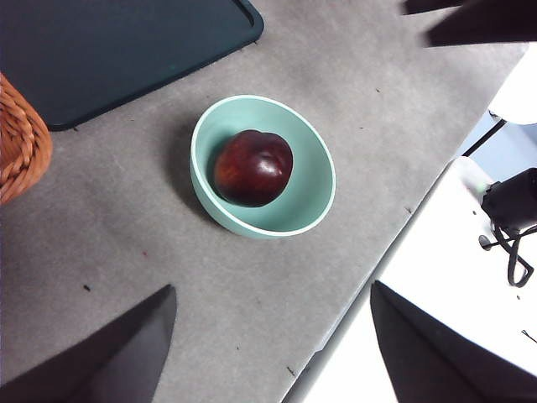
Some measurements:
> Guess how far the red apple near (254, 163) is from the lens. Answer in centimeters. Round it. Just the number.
29
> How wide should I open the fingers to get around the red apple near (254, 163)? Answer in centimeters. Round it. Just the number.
6
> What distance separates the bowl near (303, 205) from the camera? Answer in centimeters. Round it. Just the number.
32
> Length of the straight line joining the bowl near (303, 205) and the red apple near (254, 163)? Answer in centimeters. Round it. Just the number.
6
